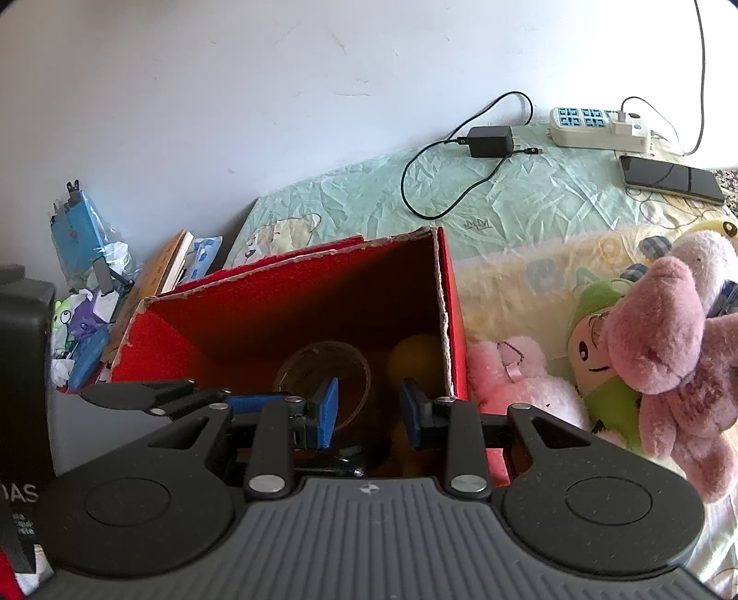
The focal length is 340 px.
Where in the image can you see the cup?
[322,364]

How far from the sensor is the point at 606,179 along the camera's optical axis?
13.80 inches

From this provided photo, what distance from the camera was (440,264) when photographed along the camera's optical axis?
185 mm

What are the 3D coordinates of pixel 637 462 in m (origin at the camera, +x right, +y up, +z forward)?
(0.057, -0.035, 0.051)

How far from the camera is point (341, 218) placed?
1.585 ft

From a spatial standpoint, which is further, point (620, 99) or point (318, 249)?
point (620, 99)

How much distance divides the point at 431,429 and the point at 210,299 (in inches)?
9.46

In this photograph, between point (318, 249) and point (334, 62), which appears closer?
point (318, 249)

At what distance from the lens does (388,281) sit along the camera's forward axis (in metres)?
0.240

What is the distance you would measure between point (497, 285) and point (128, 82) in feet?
2.331

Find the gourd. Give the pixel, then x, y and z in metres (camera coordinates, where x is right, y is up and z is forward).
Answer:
(415, 357), at (0.032, -0.041, 0.239)

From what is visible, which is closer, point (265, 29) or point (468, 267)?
point (468, 267)

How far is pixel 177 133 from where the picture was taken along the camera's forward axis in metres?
0.528

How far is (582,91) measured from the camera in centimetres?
42.8

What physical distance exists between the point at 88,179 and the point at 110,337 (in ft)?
1.356

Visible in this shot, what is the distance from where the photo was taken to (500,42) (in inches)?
15.56

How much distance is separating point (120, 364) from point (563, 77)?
2.351ft

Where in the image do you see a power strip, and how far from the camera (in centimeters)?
(599, 126), 37.2 centimeters

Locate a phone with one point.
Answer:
(668, 177)

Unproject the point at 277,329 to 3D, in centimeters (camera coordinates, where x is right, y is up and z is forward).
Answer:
(-8.1, -2.7, 29.7)

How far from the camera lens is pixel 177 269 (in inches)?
21.29
